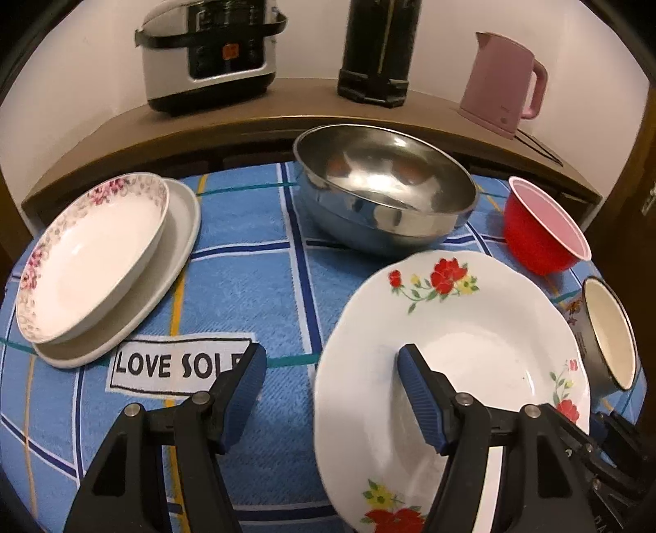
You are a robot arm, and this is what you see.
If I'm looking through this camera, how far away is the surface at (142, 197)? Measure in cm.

16.5 cm

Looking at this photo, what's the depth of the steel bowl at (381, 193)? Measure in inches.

7.4 in

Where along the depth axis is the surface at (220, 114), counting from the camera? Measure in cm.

23.2 cm

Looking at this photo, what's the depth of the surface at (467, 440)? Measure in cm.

5.3 cm

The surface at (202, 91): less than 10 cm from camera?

No

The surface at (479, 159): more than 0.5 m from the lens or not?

No

